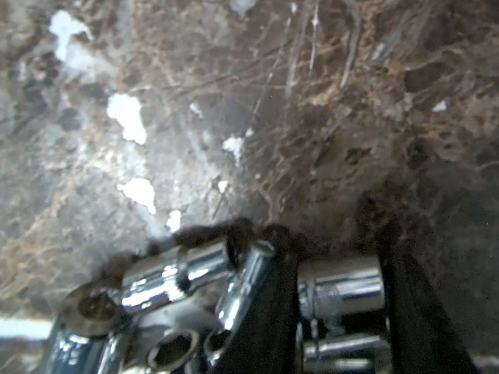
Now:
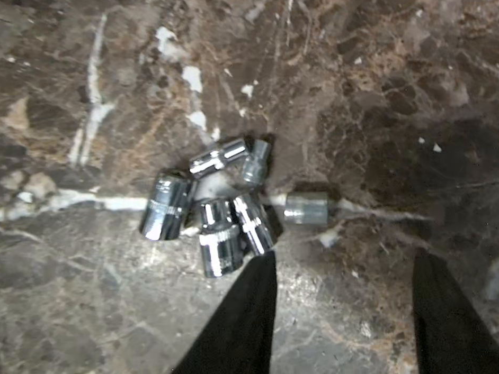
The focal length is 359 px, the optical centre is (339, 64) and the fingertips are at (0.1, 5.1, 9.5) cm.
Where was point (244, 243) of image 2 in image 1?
out of view
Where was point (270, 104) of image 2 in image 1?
[275, 174]
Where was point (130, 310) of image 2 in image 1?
out of view
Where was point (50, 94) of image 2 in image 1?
out of view
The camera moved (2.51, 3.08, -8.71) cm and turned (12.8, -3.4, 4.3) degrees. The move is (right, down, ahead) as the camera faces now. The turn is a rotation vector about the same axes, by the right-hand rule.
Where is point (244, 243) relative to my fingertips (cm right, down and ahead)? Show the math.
Match in image 1: out of view, so can't triangulate
Depth by eye ≈ 16.1 cm
Right of the camera ≈ -4.3 cm
Down from the camera ≈ 7.5 cm
From the fingertips = (right, down, depth) − fingertips = (-4.3, 7.5, 16.1) − (0.1, 5.1, 9.5) = (-4.4, 2.4, 6.6) cm
Between the fingers? no
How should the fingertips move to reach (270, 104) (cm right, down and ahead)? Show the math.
Match in image 1: (275, 174)
Lens distortion: small
Without the rotation = (275, 174) rotated by (-12.8, 3.4, -4.3) degrees = (304, 273)
Shift in y = 273 − 104 = 169 px
Pixels from centre = 273 − 64 = 209 px
Depth = (focal length × move down − pixels from centre × move ahead) / shift = (359 × 3.08 − 209 × (-8.71)) / 169 = (1105.72 − (-1820.39)) / 169 = 2926.11 / 169 = 17.3 cm
Right of the camera = (x − centre x) × depth / focal length = (270 − 339) × 17.3 / 359 = -3.3 cm
Down from the camera = (y − centre y) × depth / focal length = (104 − 64) × 17.3 / 359 = 1.9 cm
From the fingertips = (right, down, depth) − fingertips = (-3.3, 1.9, 17.3) − (0.1, 5.1, 9.5) = (-3.4, -3.2, 7.8) cm
Between the fingers? no
